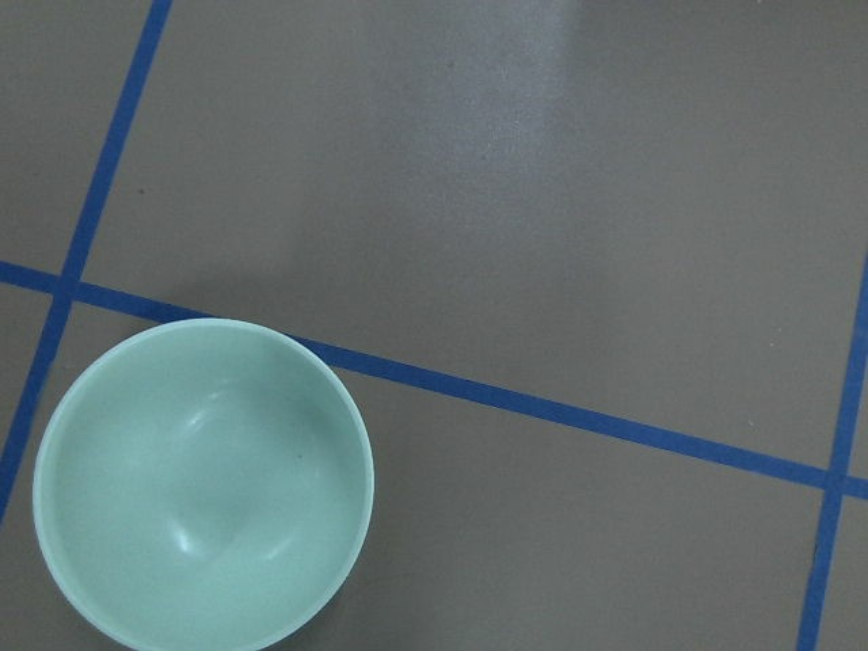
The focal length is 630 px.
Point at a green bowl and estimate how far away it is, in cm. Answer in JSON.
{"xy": [204, 482], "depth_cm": 29.1}
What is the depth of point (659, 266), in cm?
32.5
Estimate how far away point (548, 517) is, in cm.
31.1
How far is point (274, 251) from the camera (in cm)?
31.6
